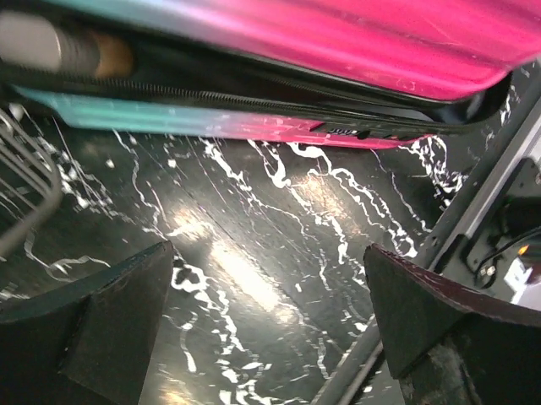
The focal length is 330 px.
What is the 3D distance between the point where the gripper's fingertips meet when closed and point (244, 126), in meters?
0.13

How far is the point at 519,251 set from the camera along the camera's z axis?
44.5 centimetres

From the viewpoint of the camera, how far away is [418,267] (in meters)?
0.11

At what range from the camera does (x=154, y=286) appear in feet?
0.40

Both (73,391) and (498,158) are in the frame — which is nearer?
(73,391)

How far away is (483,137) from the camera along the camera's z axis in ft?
1.45

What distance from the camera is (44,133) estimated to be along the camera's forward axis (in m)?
0.25

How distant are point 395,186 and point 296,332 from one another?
0.20 metres

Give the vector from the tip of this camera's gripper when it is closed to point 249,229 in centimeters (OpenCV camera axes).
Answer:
(-1.9, 0.3, 15.9)

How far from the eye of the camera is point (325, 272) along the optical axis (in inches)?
13.21

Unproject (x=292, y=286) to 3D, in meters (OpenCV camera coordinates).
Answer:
(0.021, 0.079, 0.321)

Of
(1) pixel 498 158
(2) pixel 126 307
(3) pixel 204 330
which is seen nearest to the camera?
(2) pixel 126 307

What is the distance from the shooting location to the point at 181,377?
0.907 feet

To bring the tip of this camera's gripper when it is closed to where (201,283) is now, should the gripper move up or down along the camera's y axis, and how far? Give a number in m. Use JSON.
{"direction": "down", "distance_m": 0.049}

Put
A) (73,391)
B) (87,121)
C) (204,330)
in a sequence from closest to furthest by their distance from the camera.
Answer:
(73,391) < (87,121) < (204,330)

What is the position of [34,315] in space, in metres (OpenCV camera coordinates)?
(-0.046, 0.022, 0.063)

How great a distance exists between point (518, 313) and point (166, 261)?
0.12 metres

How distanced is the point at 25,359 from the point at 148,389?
24.7 centimetres

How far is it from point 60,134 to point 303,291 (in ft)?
0.82

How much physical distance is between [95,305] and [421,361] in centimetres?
9.0

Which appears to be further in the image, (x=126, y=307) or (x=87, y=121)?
(x=87, y=121)

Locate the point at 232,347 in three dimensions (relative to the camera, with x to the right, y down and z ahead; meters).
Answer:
(-0.035, 0.127, 0.295)

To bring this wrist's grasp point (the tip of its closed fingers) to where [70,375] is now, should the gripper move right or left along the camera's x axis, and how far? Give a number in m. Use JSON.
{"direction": "left", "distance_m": 0.043}

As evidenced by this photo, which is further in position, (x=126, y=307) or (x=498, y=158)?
(x=498, y=158)

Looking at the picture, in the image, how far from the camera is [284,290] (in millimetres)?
317

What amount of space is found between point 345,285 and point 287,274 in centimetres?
6.8

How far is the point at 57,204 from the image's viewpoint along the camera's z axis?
251mm
